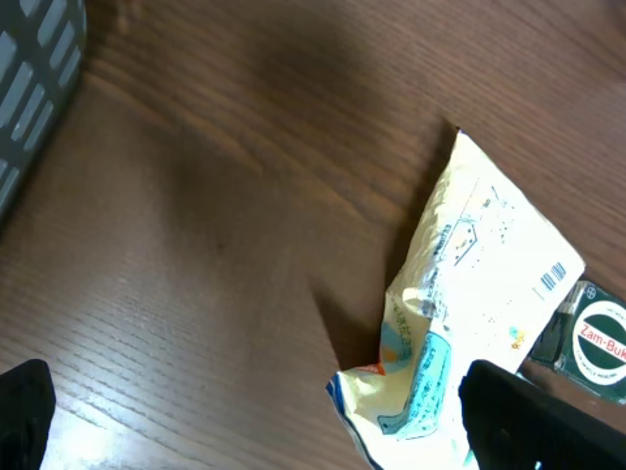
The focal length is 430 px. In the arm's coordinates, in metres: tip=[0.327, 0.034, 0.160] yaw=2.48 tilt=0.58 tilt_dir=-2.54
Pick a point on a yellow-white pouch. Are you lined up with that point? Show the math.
Yellow-white pouch: at (492, 269)
Spot straight below the gripper: (197, 314)
Gap right in the picture: about 0.169 m
Gap up in the picture: about 0.029 m
Picture right, in the arm's axes = (cos(yaw), sin(yaw)) = (cos(2.48), sin(2.48)) = (-0.789, 0.614)
Picture up, in the arm's axes = (-sin(yaw), cos(yaw)) = (-0.614, -0.789)
Move = gap right * picture right + gap up * picture up = 0.169 * (-0.789, 0.614) + 0.029 * (-0.614, -0.789) = (-0.151, 0.081) m
Goal = tip + move = (0.327, 0.034) + (-0.151, 0.081) = (0.176, 0.115) m
Length of the move = sqrt((-0.151)^2 + 0.081^2) = 0.171 m
Lined up (within 0.02 m)? 0.171 >= 0.02, so no
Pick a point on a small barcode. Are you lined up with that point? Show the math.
Small barcode: at (556, 274)
Spot straight below the gripper: (197, 314)
Gap right in the picture: about 0.221 m
Gap up in the picture: about 0.027 m
Picture right, in the arm's axes = (cos(yaw), sin(yaw)) = (cos(2.48), sin(2.48)) = (-0.789, 0.614)
Picture up, in the arm's axes = (-sin(yaw), cos(yaw)) = (-0.614, -0.789)
Move = gap right * picture right + gap up * picture up = 0.221 * (-0.789, 0.614) + 0.027 * (-0.614, -0.789) = (-0.191, 0.114) m
Goal = tip + move = (0.327, 0.034) + (-0.191, 0.114) = (0.136, 0.148) m
Length of the move = sqrt((-0.191)^2 + 0.114^2) = 0.222 m
Lined up (within 0.02 m)? 0.222 >= 0.02, so no
